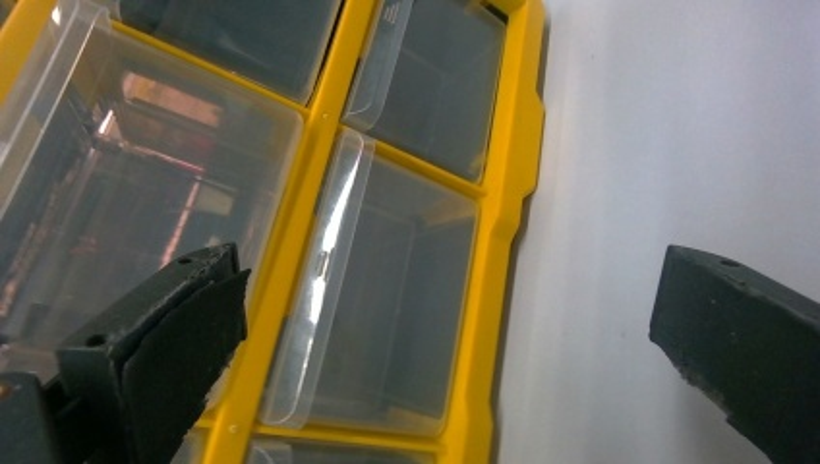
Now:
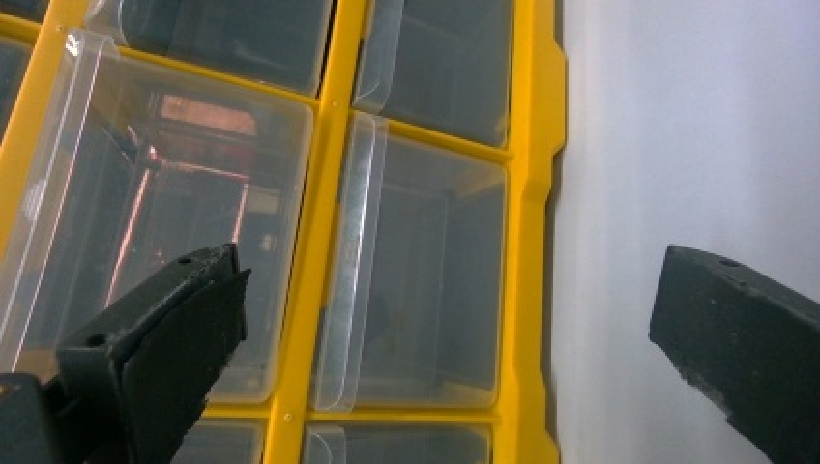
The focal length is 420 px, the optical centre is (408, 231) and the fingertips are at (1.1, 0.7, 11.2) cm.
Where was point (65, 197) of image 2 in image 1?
[27, 165]
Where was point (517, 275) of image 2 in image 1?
[477, 308]
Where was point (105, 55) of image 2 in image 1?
[97, 26]
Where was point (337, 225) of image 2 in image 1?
[311, 236]
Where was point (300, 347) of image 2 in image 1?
[256, 356]
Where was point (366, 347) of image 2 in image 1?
[324, 362]
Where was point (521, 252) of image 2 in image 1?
[483, 286]
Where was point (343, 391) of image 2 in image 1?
[296, 407]
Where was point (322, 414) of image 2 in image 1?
[269, 429]
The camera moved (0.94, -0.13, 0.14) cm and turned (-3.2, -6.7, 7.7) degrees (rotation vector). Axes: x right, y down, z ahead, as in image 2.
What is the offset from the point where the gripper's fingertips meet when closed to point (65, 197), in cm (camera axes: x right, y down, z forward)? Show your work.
Same point in image 1: (27, 165)
Lens distortion: small
Corrected for the turn = (27, 165) rotated by (3.2, 6.7, -7.7) degrees = (100, 192)
Parallax in x = 100 - 65 = 35 px
Pixels from centre = 100 - 408 = -308 px
Depth = (focal length * move right - pixels from centre * move ahead) / parallax = (420 * 0.94 - (-308) * 0.14) / 35 = (394.8 - (-43.12)) / 35 = 437.92 / 35 = 12.5 cm
Right of the camera = (x - centre x) * depth / focal length = (65 - 408) * 12.5 / 420 = -10.2 cm
Down from the camera = (y - centre y) * depth / focal length = (197 - 231) * 12.5 / 420 = -1.0 cm
Offset = (right, down, depth) - fingertips = (-10.2, -1.0, 12.5) - (1.1, 0.7, 11.2) = (-11.3, -1.7, 1.3) cm
Between the fingers? no
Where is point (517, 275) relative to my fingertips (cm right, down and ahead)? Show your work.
Same point in image 1: (477, 308)
Lens distortion: small
Corrected for the turn = (477, 308) rotated by (3.2, 6.7, -7.7) degrees = (536, 272)
Parallax in x = 536 - 517 = 19 px
Pixels from centre = 536 - 408 = 128 px
Depth = (focal length * move right - pixels from centre * move ahead) / parallax = (420 * 0.94 - 128 * 0.14) / 19 = (394.8 - 17.92) / 19 = 376.88 / 19 = 19.8 cm
Right of the camera = (x - centre x) * depth / focal length = (517 - 408) * 19.8 / 420 = 5.1 cm
Down from the camera = (y - centre y) * depth / focal length = (275 - 231) * 19.8 / 420 = 2.1 cm
Offset = (right, down, depth) - fingertips = (5.1, 2.1, 19.8) - (1.1, 0.7, 11.2) = (4.0, 1.4, 8.6) cm
Between the fingers? no
